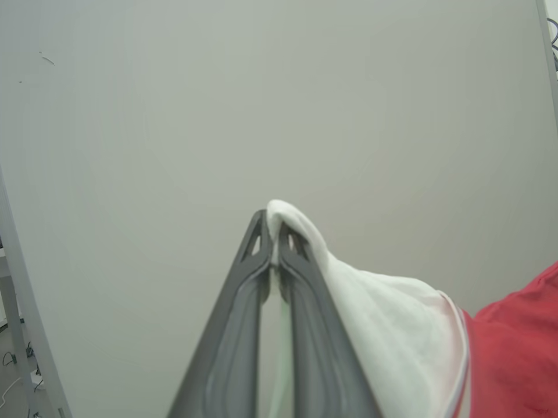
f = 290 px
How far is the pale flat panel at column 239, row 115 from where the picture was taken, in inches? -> Estimated at 17.6 inches.
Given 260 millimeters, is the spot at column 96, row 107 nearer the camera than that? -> no
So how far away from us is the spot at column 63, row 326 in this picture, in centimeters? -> Its depth is about 43.6 centimeters.
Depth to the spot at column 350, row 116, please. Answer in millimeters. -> 491 millimeters or so.
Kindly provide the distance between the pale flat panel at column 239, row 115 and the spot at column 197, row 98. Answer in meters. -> I get 0.069 meters.
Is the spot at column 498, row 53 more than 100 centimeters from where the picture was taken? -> no
